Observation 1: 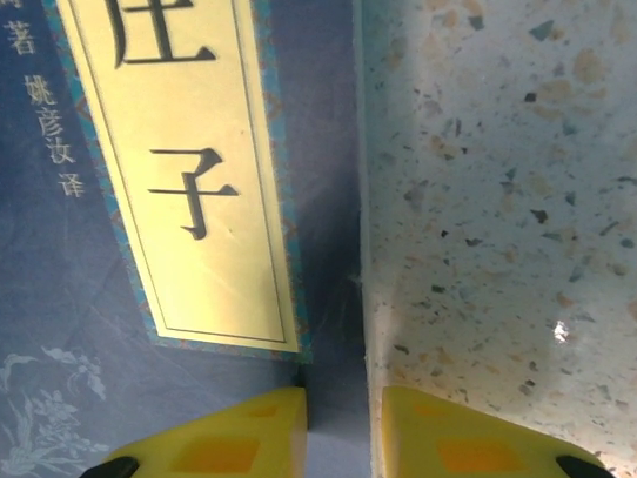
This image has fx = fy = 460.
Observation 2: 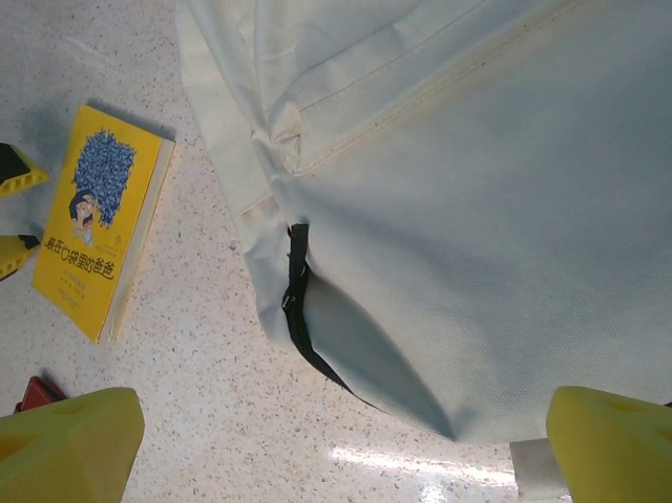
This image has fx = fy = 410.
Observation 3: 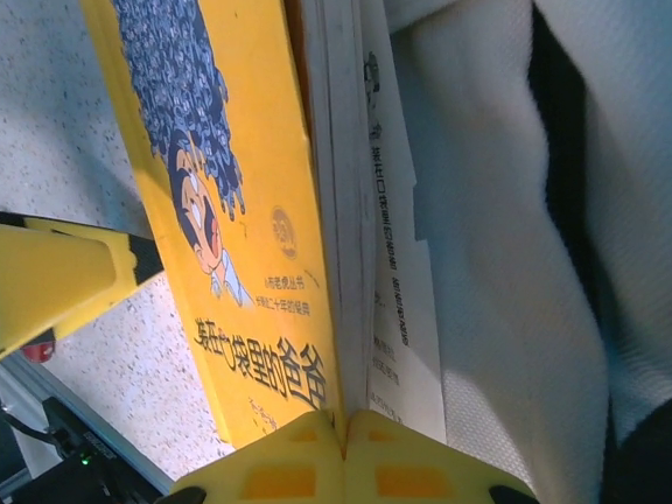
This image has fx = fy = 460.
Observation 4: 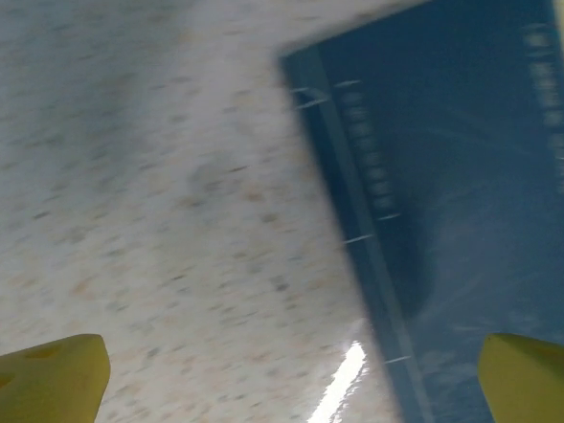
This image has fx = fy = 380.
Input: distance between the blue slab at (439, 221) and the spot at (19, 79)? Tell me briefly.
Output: approx 15.7 cm
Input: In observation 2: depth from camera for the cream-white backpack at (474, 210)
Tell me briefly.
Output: Approximately 20.0 cm.
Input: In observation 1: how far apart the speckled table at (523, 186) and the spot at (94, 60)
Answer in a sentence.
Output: The distance is about 6.8 cm.
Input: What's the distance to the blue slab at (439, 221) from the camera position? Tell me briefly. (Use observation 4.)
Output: 12.9 cm from the camera.
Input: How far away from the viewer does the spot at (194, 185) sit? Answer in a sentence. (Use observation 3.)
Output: I'd say 13.3 cm.
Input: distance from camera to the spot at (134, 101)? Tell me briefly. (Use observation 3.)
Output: 15.8 cm or so.
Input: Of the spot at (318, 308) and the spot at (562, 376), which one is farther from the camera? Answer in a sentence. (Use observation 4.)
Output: That would be the spot at (318, 308).
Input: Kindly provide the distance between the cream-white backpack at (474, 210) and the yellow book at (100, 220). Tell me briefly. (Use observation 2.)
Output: 36.8 cm
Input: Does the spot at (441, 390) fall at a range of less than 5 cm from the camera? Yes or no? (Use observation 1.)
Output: no
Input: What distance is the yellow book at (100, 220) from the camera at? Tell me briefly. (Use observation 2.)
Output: 40.7 cm or so.
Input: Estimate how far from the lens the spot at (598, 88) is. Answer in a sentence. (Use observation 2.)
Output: The depth is 17.9 cm.
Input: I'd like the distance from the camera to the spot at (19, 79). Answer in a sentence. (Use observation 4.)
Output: The depth is 13.4 cm.
